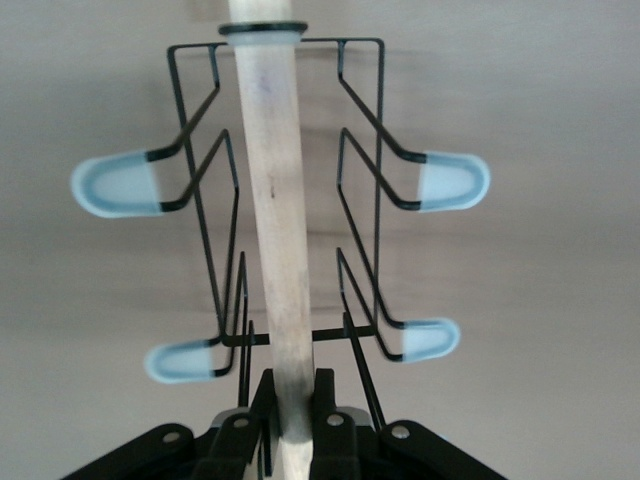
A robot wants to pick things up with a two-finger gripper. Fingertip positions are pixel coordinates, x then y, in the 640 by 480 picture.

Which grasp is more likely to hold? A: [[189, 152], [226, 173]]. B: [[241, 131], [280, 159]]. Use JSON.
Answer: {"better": "A", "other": "misses"}

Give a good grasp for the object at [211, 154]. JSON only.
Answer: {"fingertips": [[196, 188], [223, 129]]}

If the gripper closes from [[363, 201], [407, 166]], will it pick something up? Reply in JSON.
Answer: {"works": true}

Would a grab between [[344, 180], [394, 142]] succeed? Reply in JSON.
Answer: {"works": false, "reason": "blocked"}

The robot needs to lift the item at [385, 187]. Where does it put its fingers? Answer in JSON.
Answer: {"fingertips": [[356, 172], [383, 152]]}

